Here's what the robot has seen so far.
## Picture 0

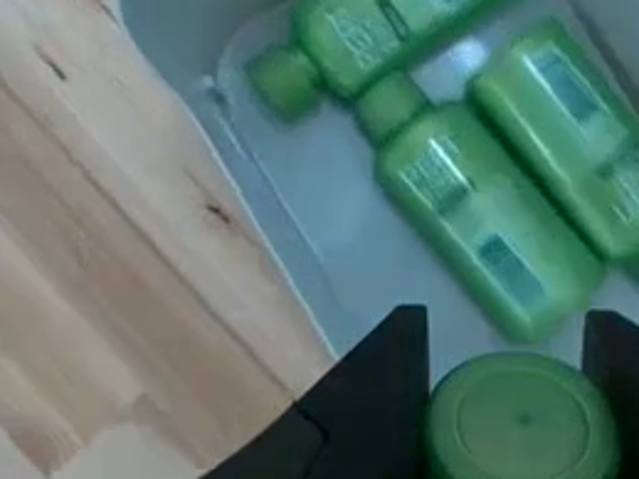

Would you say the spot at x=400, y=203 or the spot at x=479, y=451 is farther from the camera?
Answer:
The spot at x=400, y=203.
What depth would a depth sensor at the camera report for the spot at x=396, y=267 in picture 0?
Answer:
Approx. 28.0 cm.
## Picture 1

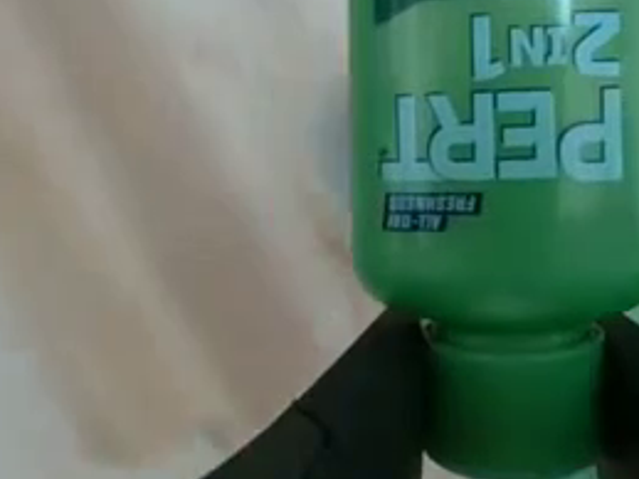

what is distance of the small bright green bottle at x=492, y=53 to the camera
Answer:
Approx. 7.7 cm.
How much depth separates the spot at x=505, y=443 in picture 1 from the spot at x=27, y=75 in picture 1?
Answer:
Approx. 18.1 cm.
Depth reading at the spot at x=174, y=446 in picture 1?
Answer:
Approx. 27.3 cm.
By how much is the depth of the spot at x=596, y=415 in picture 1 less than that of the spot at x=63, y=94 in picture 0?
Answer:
20.6 cm.
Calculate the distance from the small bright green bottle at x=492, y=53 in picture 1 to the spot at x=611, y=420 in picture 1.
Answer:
Approx. 4.3 cm.
